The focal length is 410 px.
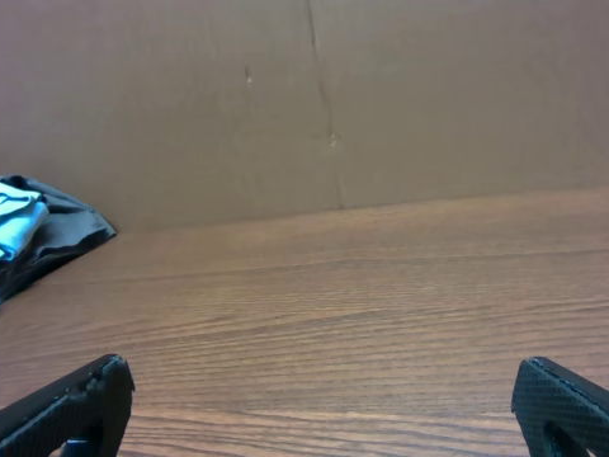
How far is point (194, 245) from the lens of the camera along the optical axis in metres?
0.64

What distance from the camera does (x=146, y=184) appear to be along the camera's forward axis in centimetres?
68.8

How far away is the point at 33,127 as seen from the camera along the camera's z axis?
2.233 feet

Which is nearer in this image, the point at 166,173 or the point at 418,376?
the point at 418,376

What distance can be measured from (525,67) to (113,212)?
0.67 meters

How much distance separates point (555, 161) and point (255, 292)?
0.43 m

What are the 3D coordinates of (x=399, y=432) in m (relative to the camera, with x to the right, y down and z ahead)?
(0.066, 0.141, 0.282)

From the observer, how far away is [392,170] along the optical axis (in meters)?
0.59

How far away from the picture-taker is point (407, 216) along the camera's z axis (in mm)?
582

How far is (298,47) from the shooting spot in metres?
0.55

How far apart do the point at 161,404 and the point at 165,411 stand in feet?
0.03

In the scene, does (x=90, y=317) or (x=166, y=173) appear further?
(x=166, y=173)

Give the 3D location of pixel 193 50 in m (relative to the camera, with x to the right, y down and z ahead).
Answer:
(-0.153, -0.247, 0.575)

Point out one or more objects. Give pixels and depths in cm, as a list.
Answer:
- brown cardboard wall (326, 103): 57.2 cm

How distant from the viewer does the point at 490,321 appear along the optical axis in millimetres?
359

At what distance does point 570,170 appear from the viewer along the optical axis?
21.37 inches

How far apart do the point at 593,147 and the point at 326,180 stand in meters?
0.36

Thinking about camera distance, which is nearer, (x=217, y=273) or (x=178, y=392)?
(x=178, y=392)
